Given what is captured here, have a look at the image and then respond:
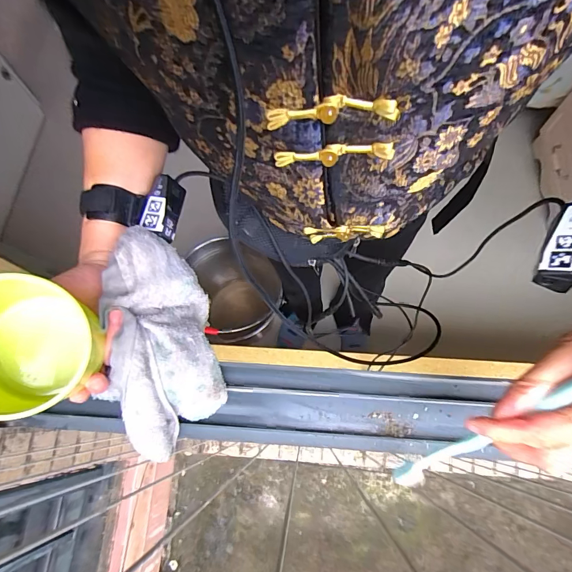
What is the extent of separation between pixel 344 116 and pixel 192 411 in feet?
0.940

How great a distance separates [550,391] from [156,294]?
1.053ft

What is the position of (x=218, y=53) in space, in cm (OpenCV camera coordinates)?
(-3.4, -11.8, 19.8)

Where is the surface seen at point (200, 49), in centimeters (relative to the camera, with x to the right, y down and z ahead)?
(-4.3, -12.0, 19.8)

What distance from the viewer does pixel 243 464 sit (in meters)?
1.442

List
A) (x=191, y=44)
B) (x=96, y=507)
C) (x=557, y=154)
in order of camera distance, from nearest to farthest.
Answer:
(x=191, y=44) → (x=96, y=507) → (x=557, y=154)

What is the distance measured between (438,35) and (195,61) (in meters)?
0.123

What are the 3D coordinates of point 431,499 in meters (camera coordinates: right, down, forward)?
(0.553, 0.812, 1.297)

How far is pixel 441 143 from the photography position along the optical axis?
0.237 m

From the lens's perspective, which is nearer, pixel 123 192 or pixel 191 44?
pixel 191 44

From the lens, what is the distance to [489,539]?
1.297 meters

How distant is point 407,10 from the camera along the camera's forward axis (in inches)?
6.58

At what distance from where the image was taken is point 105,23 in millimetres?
209

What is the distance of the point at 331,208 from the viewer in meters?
0.303

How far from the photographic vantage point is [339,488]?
1357 millimetres

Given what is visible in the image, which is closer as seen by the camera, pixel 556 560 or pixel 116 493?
pixel 116 493

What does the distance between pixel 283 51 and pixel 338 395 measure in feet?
1.012

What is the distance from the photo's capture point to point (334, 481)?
53.79 inches

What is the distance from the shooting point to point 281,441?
37.8cm

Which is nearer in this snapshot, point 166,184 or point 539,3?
point 539,3

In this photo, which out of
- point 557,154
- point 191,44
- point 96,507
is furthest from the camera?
point 557,154

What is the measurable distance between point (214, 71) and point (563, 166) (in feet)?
4.741

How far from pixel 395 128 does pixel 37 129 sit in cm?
185.8
